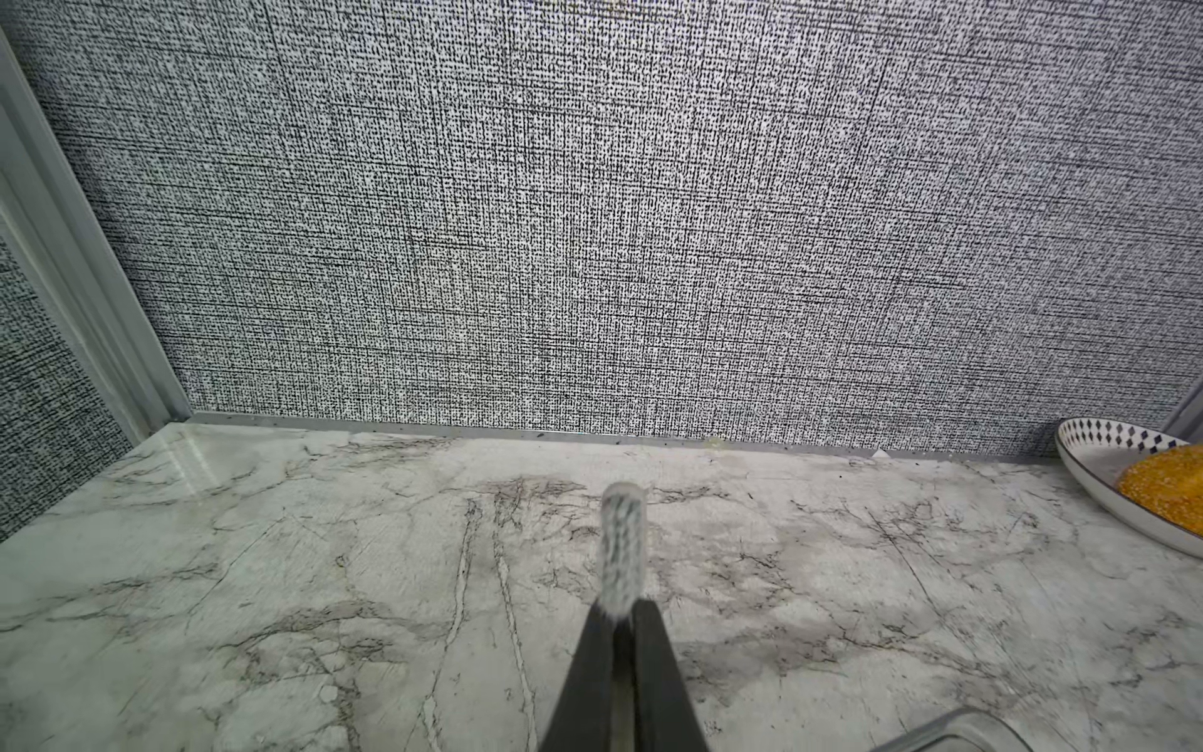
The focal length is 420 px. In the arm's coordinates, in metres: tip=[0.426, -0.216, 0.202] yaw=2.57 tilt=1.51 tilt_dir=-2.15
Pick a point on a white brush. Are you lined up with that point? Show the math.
White brush: at (624, 497)
Where the gripper would land if it went straight down: (615, 621)
Error right in the picture ≈ -0.001 m
Error up in the picture ≈ 0.007 m
Picture right, in the arm's axes = (cos(yaw), sin(yaw)) = (cos(2.57), sin(2.57)) = (-0.841, 0.541)
Picture up, in the arm's axes = (-sin(yaw), cos(yaw)) = (-0.541, -0.841)
Move = error right × picture right + error up × picture up = -0.001 × (-0.841, 0.541) + 0.007 × (-0.541, -0.841) = (-0.003, -0.006) m
Goal = tip + move = (0.426, -0.216) + (-0.003, -0.006) = (0.423, -0.222) m
Length of the move = √((-0.003)² + (-0.006)²) = 0.007 m
Lined up (within 0.02 m)? 0.007 < 0.02, so yes
